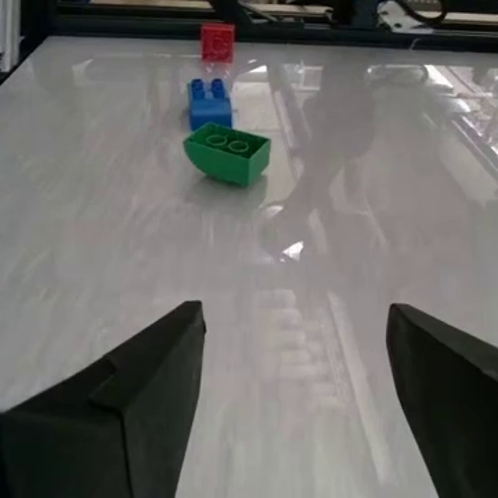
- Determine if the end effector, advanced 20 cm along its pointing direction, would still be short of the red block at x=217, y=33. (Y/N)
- Y
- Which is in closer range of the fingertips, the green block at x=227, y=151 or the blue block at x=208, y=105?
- the green block
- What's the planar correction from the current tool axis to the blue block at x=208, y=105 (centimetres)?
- 4.3 cm to the left and 3.6 cm up
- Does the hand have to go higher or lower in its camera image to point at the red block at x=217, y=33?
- up
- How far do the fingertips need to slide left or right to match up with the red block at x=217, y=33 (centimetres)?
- 4.4 cm to the left
